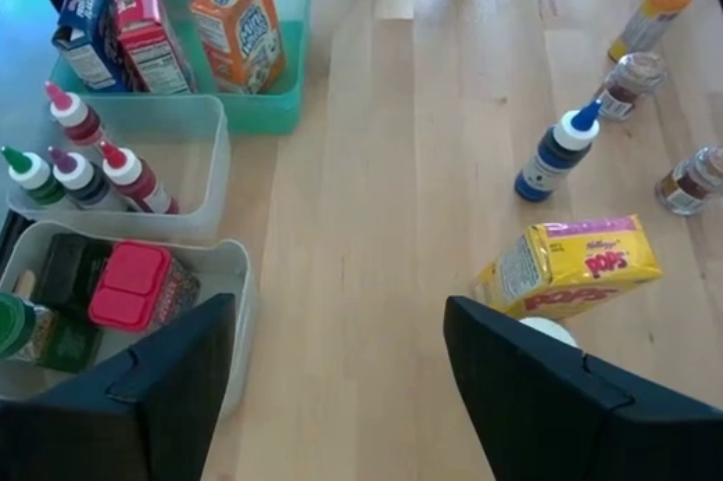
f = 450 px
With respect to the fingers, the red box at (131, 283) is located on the left.
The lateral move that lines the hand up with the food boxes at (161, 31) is 12.9 cm left.
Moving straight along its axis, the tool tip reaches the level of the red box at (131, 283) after 20.2 cm.
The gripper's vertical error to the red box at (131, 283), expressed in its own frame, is 9.1 cm down.
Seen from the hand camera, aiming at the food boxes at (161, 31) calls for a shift up.
